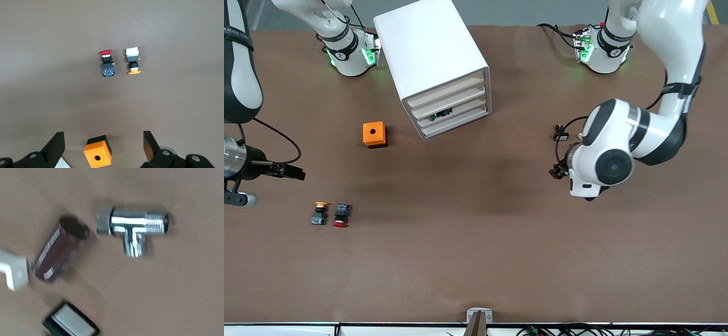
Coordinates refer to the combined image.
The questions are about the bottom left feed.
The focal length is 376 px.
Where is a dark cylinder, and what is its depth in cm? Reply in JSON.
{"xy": [62, 248], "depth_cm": 32.4}
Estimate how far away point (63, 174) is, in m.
0.321
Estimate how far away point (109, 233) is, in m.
0.309
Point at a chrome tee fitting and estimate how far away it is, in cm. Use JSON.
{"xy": [132, 226], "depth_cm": 30.1}
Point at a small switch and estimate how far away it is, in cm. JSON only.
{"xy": [70, 328], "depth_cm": 36.3}
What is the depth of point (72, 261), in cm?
35.8
